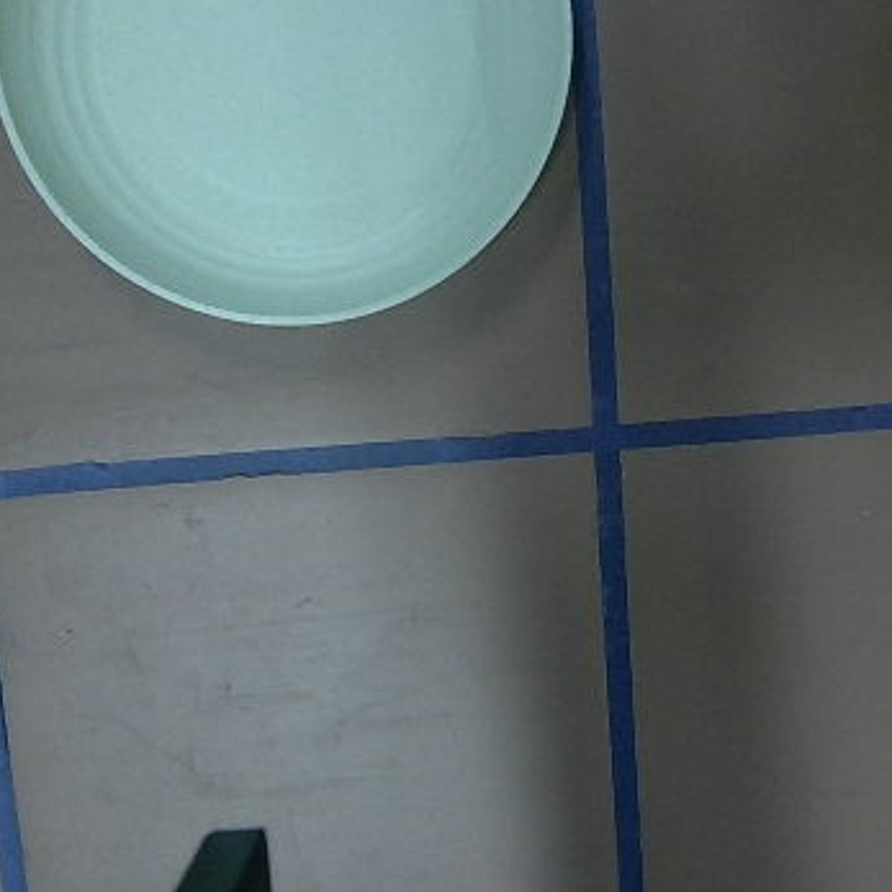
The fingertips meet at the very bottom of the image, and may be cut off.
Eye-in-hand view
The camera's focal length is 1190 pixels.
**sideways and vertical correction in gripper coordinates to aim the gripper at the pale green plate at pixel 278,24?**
105 millimeters left and 173 millimeters up

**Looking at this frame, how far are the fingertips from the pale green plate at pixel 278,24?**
352 millimeters

